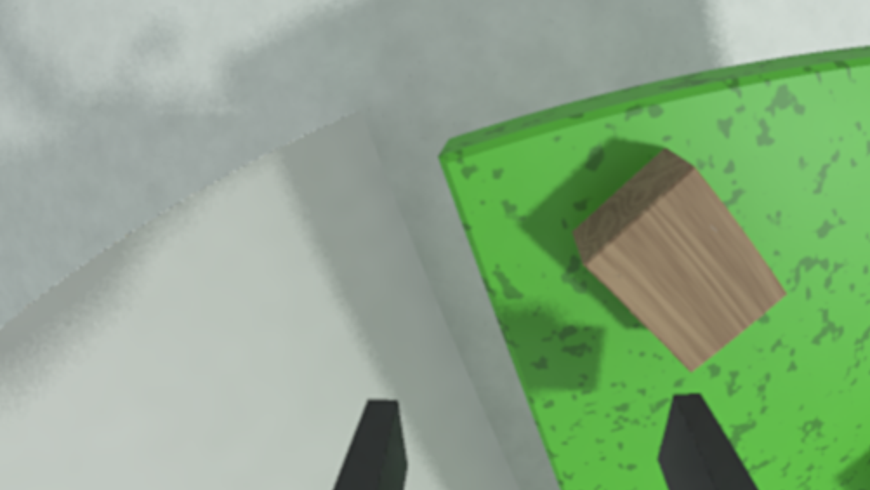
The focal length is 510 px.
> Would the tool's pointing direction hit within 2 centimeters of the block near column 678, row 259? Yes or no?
no
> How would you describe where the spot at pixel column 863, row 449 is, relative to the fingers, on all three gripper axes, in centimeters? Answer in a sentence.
In the tool frame, the spot at pixel column 863, row 449 is offset from the fingertips by 14.0 centimeters to the right, 4.8 centimeters down and 2.6 centimeters forward.
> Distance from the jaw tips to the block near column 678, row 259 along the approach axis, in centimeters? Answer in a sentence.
The remaining forward travel before the fingers are even with the block near column 678, row 259 is 0.7 centimeters.
